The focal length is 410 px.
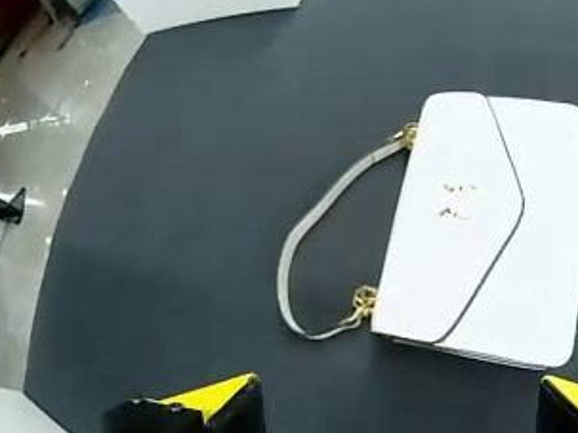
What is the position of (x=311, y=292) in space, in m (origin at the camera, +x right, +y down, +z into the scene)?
(0.018, 0.064, 0.336)

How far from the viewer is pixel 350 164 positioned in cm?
36.9

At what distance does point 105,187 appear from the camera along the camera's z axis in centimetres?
49.9

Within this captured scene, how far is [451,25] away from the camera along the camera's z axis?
396mm

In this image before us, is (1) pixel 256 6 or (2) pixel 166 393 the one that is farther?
(1) pixel 256 6

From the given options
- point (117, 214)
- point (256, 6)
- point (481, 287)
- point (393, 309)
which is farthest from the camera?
point (256, 6)

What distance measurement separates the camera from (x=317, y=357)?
313mm

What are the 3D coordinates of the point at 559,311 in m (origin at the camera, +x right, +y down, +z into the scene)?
(0.164, 0.059, 0.203)

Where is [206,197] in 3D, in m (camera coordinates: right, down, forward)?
(-0.087, -0.020, 0.419)

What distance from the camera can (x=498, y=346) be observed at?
8.33 inches

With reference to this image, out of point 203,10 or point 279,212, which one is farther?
point 203,10

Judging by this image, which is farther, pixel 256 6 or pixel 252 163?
pixel 256 6

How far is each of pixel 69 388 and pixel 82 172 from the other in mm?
291

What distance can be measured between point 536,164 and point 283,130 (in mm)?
252

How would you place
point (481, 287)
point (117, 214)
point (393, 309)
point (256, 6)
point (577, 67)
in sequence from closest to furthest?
point (481, 287) → point (393, 309) → point (577, 67) → point (117, 214) → point (256, 6)

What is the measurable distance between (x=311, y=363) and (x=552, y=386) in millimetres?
249

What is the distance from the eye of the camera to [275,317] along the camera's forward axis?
0.34 m

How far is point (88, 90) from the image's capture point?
2.42 meters

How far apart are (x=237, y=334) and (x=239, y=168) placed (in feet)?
0.55

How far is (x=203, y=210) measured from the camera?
1.361ft

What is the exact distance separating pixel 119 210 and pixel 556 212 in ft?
1.50

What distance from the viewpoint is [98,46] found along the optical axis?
265.7cm

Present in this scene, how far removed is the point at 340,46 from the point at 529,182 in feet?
0.93
